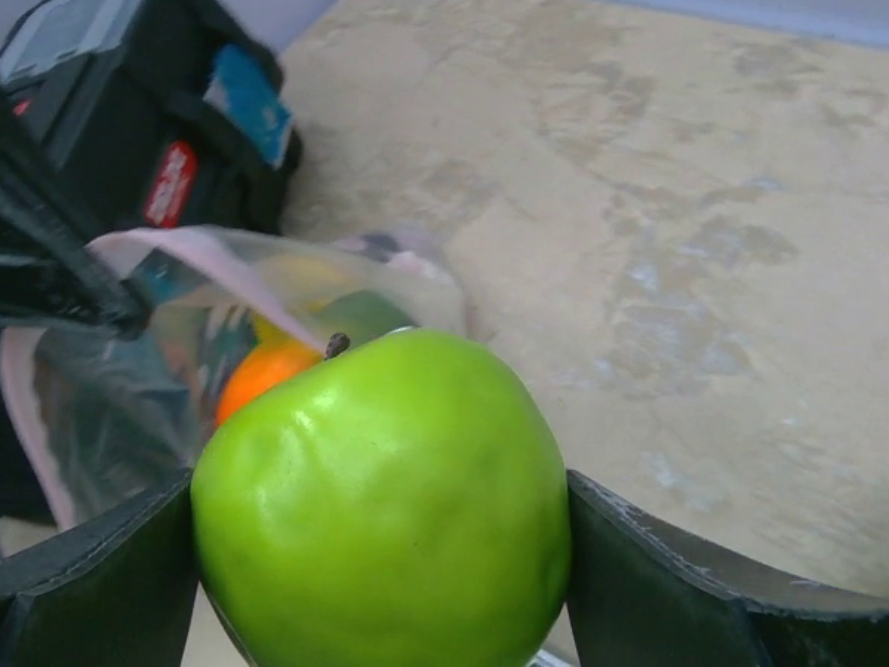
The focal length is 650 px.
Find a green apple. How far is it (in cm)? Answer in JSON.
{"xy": [383, 489], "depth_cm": 10.1}
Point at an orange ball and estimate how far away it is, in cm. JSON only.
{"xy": [277, 359], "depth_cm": 26.8}
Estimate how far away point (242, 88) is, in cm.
49.9
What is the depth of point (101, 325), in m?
0.200
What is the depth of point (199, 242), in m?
0.197
